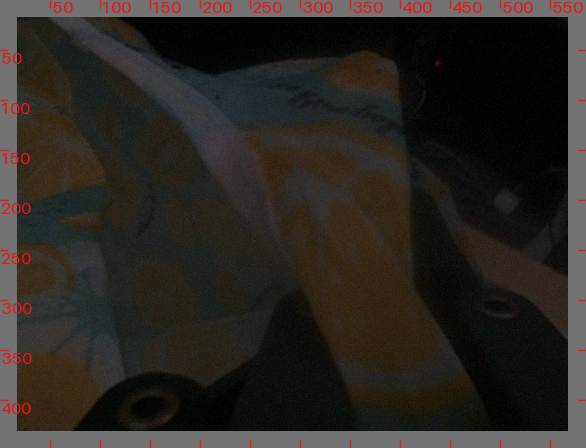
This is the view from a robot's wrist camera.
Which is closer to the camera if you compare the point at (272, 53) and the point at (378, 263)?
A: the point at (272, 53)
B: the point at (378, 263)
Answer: B
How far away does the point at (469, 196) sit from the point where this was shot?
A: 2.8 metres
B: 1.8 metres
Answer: B
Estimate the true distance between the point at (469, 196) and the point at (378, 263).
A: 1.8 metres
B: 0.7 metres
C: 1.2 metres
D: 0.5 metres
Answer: A
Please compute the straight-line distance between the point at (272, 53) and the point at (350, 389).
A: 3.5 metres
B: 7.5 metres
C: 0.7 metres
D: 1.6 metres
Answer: D
